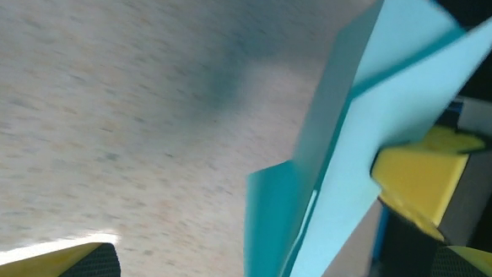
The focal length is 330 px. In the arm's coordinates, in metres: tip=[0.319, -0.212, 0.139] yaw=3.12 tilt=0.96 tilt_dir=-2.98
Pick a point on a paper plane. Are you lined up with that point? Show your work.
Paper plane: pixel (371, 131)
Spot straight below the gripper: (68, 160)
Error right in the picture ≈ 0.079 m
Error up in the picture ≈ 0.018 m
Picture right, in the arm's axes = (cos(yaw), sin(yaw)) = (cos(3.12), sin(3.12)) = (-1.000, 0.022)
Picture up, in the arm's axes = (-sin(yaw), cos(yaw)) = (-0.022, -1.000)
Move = error right × picture right + error up × picture up = 0.079 × (-1.000, 0.022) + 0.018 × (-0.022, -1.000) = (-0.079, -0.016) m
Target = tip + move = (0.319, -0.212) + (-0.079, -0.016) = (0.240, -0.228) m
Distance to move = √((-0.079)² + (-0.016)²) = 0.081 m
Lined up (within 0.02 m)? 0.081 ≥ 0.02, so no
